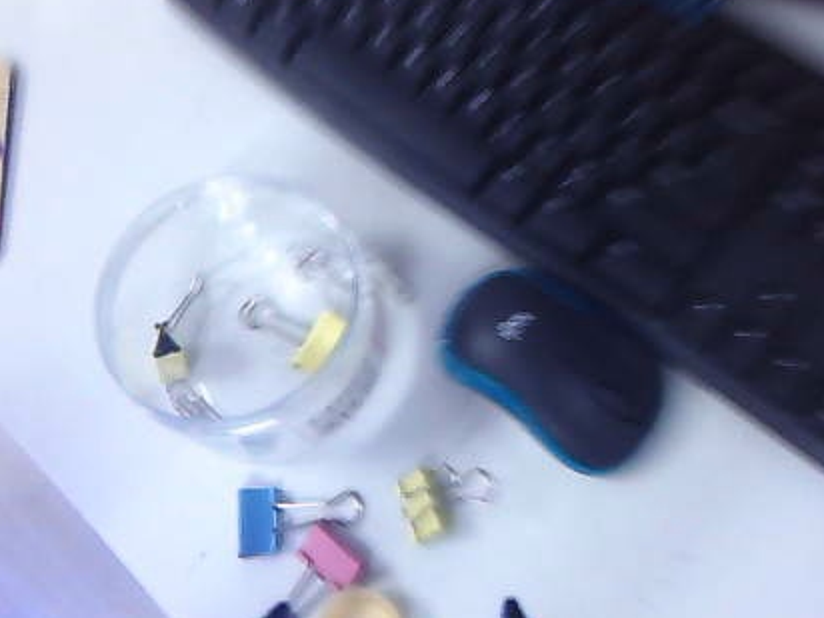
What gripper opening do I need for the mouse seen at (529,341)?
Something like 5.6 cm.

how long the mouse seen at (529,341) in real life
I make the mouse seen at (529,341) about 8.9 cm.

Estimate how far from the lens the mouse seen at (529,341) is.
Maybe 34.8 cm.

